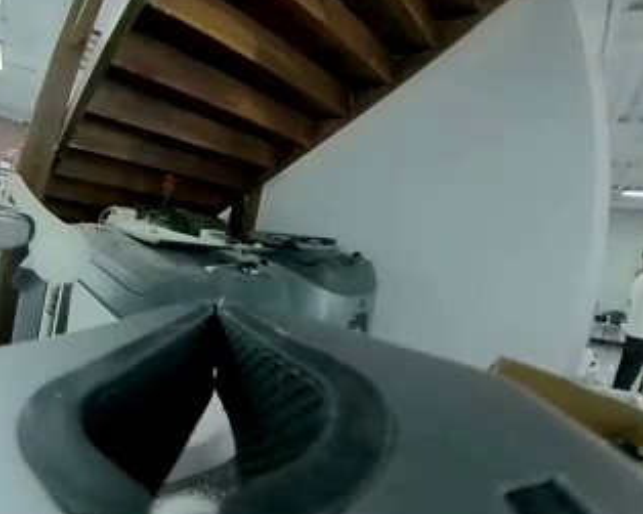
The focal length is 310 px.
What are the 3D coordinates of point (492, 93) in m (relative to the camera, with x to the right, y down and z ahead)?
(0.797, -0.644, 1.240)

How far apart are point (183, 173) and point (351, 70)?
41.99 inches

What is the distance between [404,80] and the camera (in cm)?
142.1

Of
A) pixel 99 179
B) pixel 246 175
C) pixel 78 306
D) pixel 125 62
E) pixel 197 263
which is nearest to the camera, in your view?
pixel 78 306

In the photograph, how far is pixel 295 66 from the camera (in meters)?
1.161

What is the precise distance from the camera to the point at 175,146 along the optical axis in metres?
1.456

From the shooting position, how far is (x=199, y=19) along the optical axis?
29.30 inches

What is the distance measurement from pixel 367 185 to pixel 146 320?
1.554 meters

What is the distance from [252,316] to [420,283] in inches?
56.55

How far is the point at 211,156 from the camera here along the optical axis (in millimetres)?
1670

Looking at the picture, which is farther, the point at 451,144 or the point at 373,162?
the point at 373,162

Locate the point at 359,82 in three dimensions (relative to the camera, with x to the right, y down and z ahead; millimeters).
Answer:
(238, -856, 1449)

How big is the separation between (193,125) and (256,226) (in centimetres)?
83.0

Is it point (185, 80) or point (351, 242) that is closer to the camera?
point (185, 80)

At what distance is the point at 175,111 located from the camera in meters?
1.197

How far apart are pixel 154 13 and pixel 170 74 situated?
0.287 m

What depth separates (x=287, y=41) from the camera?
3.538 feet

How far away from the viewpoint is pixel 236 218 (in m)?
2.098

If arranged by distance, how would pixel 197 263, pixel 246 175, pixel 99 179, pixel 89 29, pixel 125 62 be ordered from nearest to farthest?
1. pixel 197 263
2. pixel 125 62
3. pixel 89 29
4. pixel 99 179
5. pixel 246 175

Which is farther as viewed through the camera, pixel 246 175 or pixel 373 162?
pixel 246 175

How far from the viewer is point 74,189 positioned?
4.393ft

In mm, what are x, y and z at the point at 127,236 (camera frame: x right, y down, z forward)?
(-449, -26, 645)

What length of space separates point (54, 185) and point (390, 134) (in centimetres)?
182.7
